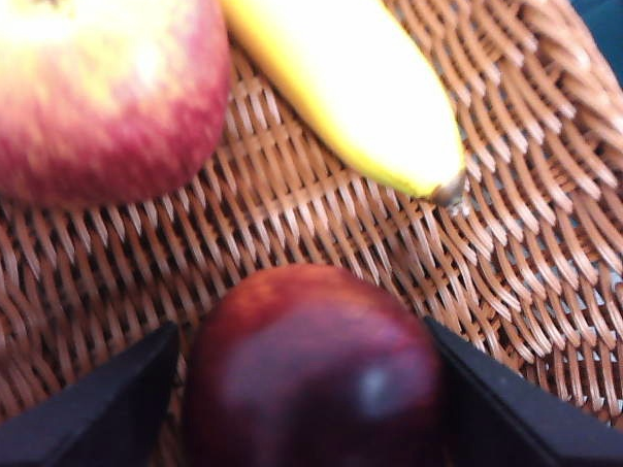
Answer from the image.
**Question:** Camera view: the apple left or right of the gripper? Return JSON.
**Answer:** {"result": "left"}

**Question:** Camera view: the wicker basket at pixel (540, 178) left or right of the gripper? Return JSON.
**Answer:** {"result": "right"}

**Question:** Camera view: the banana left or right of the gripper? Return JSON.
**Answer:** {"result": "right"}

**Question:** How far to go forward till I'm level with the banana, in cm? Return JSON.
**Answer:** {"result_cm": 2.5}

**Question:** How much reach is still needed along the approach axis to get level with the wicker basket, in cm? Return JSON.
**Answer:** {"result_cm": 2.2}

